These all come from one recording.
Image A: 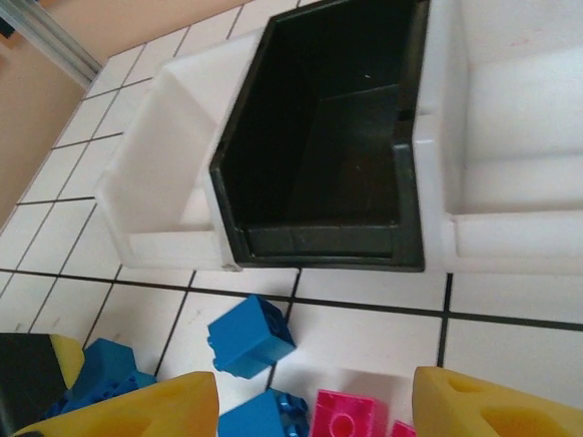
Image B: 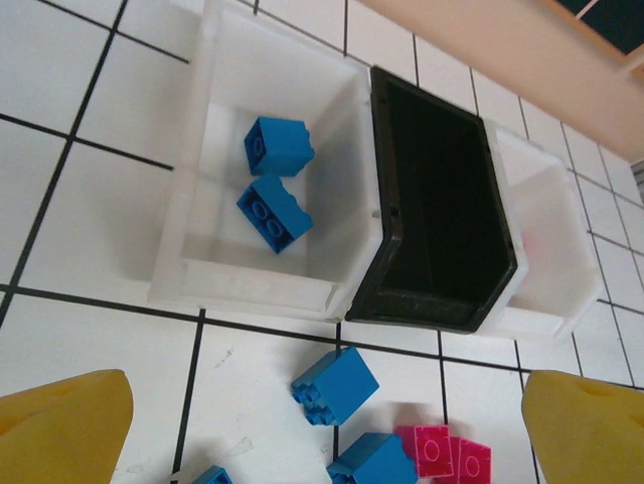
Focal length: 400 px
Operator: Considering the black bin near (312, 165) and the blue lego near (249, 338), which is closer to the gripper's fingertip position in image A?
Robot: the blue lego
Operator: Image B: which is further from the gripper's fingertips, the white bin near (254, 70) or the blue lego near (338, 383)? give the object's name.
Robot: the white bin
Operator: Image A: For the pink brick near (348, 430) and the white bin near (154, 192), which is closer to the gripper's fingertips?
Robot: the pink brick
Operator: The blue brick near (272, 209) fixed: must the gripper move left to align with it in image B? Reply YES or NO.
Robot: YES
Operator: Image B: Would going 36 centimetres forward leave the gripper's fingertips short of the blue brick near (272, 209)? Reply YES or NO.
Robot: NO
